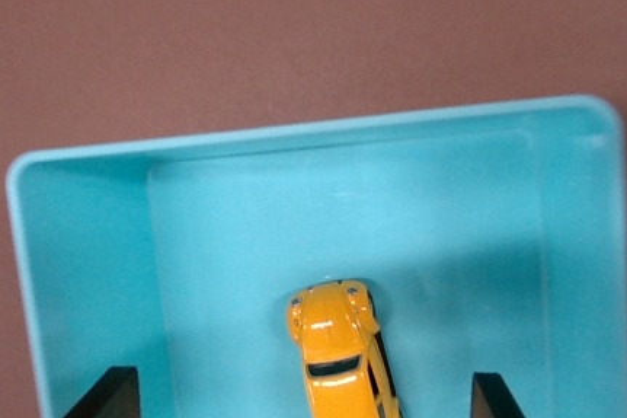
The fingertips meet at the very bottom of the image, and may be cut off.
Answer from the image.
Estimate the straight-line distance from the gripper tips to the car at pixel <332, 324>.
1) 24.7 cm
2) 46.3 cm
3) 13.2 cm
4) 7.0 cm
3
